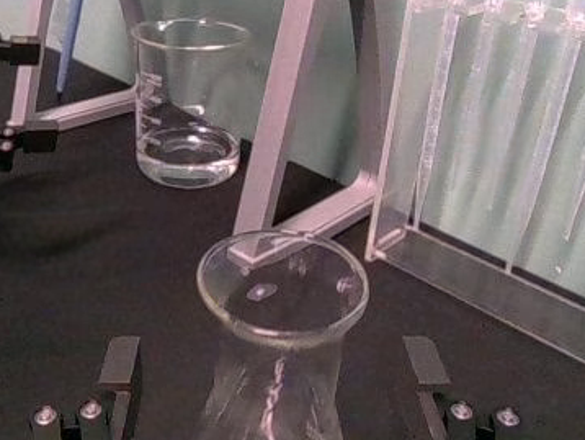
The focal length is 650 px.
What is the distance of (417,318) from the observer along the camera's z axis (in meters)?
0.401

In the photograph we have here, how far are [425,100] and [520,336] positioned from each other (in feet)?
0.495

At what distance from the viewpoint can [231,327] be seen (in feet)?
0.522

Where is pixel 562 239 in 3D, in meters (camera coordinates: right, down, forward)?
(0.175, 0.012, 0.435)

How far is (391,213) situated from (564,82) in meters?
0.135

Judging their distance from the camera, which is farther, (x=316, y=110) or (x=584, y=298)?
(x=316, y=110)

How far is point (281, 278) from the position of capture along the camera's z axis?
193 mm

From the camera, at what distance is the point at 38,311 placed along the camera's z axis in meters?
0.374

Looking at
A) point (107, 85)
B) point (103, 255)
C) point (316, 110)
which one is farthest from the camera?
point (107, 85)

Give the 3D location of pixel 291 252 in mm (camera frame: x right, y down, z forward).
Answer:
(-1, 9, 189)

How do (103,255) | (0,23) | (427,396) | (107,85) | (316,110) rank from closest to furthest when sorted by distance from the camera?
(427,396) < (103,255) < (316,110) < (107,85) < (0,23)

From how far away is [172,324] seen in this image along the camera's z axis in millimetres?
378

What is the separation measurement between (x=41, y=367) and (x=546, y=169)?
32.5cm

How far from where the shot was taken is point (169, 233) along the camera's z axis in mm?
455

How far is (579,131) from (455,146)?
0.083 m

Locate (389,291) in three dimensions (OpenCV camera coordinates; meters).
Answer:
(0.061, 0.045, 0.421)

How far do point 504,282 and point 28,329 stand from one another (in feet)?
0.972

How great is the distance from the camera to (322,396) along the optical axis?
0.593ft

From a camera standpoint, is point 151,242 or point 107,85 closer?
point 151,242

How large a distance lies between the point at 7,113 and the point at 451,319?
0.458 meters

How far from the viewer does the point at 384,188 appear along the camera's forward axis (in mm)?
426

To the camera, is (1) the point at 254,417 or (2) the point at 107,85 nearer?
(1) the point at 254,417

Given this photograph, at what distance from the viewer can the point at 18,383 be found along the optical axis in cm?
32.9
